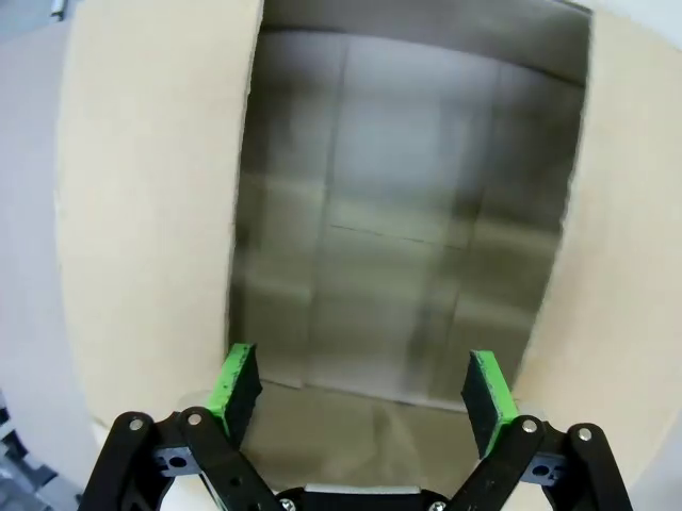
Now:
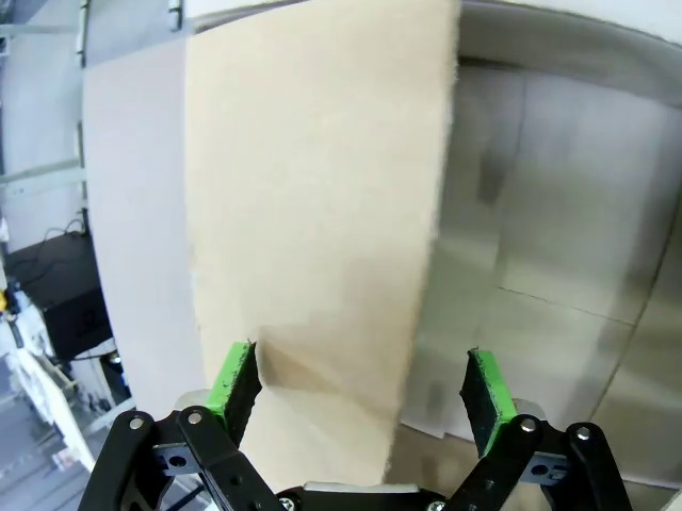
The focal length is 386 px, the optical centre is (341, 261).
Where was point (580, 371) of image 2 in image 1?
[421, 300]
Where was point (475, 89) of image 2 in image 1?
[304, 53]
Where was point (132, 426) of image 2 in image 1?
on the gripper
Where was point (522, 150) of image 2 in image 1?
[344, 100]
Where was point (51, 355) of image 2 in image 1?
out of view
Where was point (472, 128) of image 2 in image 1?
[300, 85]
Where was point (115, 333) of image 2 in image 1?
out of view
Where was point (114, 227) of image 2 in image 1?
out of view
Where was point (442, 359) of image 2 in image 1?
[287, 304]
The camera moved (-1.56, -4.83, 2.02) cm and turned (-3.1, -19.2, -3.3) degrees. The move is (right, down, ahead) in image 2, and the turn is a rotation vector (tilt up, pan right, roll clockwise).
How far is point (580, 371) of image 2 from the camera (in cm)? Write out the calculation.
In image 1: (421, 300)
Lens distortion: too large to triangulate
Depth by eye ≈ 19.6 cm
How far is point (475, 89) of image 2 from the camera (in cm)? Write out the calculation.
In image 1: (304, 53)
Lens distortion: too large to triangulate
Depth by eye ≈ 18.2 cm
